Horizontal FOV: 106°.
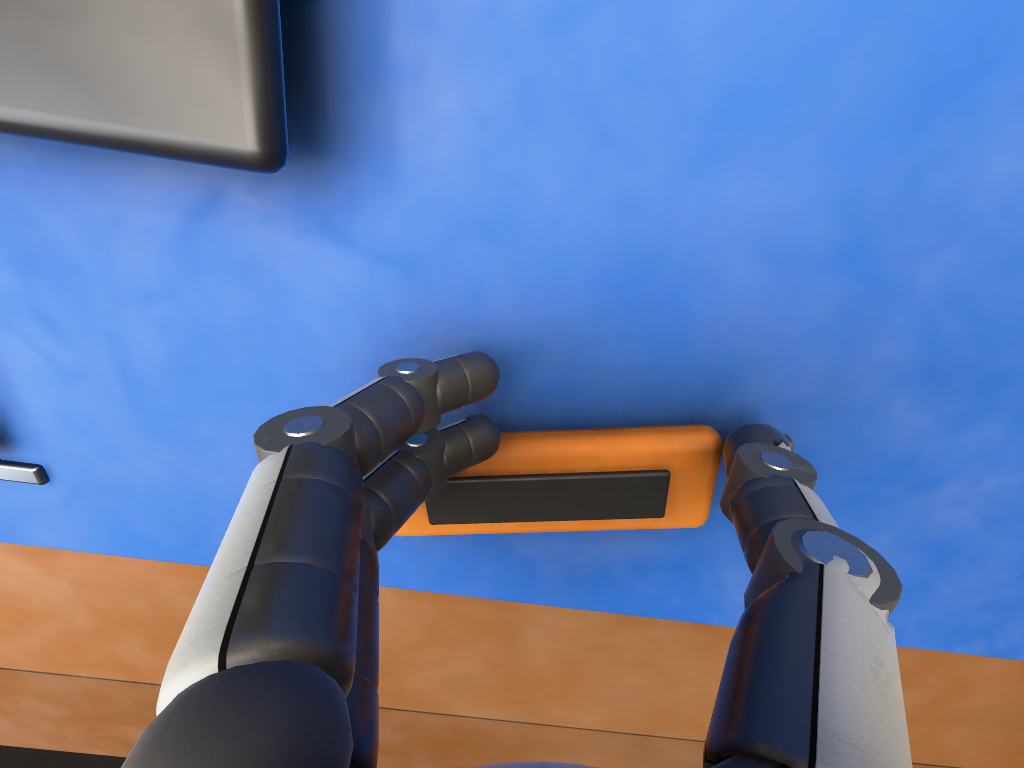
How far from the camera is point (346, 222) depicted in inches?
4.70

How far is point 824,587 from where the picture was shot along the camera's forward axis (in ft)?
0.230

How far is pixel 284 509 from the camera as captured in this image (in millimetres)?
55

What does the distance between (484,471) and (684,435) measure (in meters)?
0.073

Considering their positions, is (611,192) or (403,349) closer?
(611,192)

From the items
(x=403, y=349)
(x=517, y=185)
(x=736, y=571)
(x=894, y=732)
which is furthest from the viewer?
(x=736, y=571)

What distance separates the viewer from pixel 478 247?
0.122 m

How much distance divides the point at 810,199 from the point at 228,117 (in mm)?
151

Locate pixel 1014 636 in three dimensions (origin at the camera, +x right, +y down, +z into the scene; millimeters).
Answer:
(254, 128, 197)

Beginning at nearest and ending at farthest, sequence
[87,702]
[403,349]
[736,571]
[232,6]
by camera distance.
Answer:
[232,6]
[403,349]
[736,571]
[87,702]

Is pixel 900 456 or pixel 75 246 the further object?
pixel 900 456

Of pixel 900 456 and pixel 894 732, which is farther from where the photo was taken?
pixel 900 456

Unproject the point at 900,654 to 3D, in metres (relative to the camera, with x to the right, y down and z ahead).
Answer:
(0.218, 0.152, 0.218)

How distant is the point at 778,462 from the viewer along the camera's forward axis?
0.352ft

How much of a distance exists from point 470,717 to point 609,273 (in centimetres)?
29.7

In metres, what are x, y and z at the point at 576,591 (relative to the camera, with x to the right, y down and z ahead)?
(0.032, 0.102, 0.190)

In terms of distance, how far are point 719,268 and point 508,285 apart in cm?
6.7

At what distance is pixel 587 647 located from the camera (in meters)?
0.223

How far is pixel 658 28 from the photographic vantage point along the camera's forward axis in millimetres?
98

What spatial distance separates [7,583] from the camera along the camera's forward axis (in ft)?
0.692

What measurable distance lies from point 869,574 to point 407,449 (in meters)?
0.106

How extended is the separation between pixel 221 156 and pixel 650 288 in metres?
0.118

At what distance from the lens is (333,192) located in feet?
0.380
